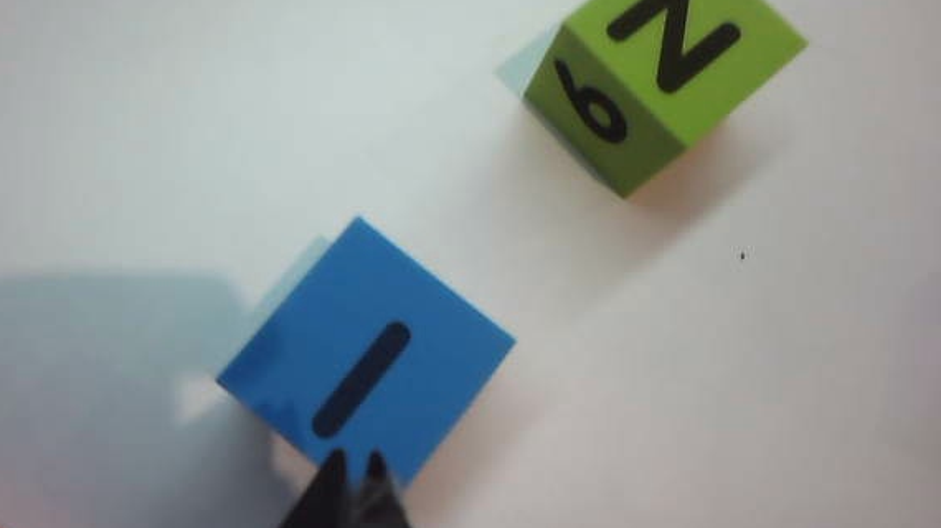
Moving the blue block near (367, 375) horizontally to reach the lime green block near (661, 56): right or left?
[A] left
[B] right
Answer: B
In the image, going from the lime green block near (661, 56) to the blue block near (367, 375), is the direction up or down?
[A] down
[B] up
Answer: A
